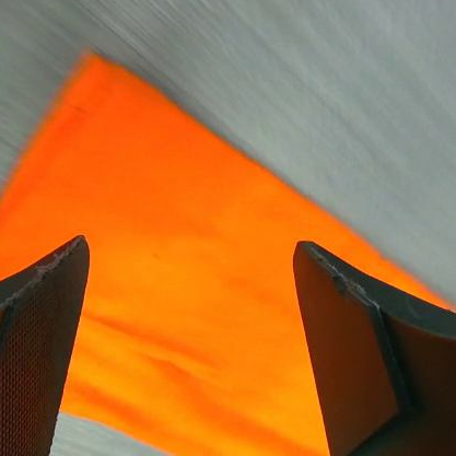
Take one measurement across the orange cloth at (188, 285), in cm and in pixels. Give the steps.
Actual size ≈ 18.1 cm
Opposite edges: (93, 419), (270, 173)
Size in the image = √((270 - 93)² + (419 - 173)²) = 303 px
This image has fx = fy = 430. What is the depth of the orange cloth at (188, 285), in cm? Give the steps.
Depth = focal length × actual size / size in the image = 430 × 18.1 / 303 = 25.7 cm
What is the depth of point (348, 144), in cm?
24.4
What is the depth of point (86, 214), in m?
0.216
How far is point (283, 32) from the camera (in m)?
0.214
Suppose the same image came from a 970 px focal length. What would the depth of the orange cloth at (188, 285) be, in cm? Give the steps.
Depth = focal length × actual size / size in the image = 970 × 18.1 / 303 = 57.9 cm
